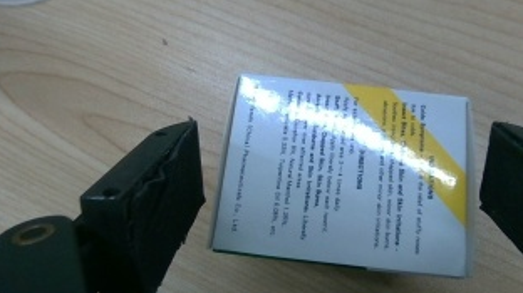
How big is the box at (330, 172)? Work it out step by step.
Real size: about 6.2 cm
Endpoints: (223, 160), (473, 189)
Size in the image = sqrt((473 - 223)^2 + (189 - 160)^2) = 252 px
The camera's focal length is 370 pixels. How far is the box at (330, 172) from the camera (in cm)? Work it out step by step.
Depth = focal length * real size / size in the image = 370 * 6.2 / 252 = 9.1 cm
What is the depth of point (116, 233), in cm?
6.2
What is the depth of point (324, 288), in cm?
12.4
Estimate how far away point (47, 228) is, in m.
0.06
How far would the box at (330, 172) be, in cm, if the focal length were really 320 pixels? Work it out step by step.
Depth = focal length * real size / size in the image = 320 * 6.2 / 252 = 7.9 cm
